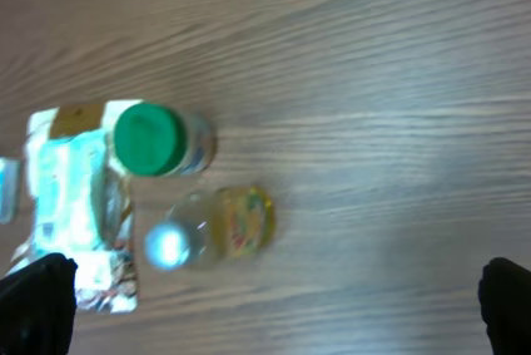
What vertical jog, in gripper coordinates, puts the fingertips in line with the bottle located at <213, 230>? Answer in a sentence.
The TCP, moving up or down in the tool frame to center on the bottle located at <213, 230>, needs to go 11.3 centimeters down.
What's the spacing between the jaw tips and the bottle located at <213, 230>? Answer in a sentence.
Right now, the bottle located at <213, 230> is 20.2 centimeters from the gripper tips.
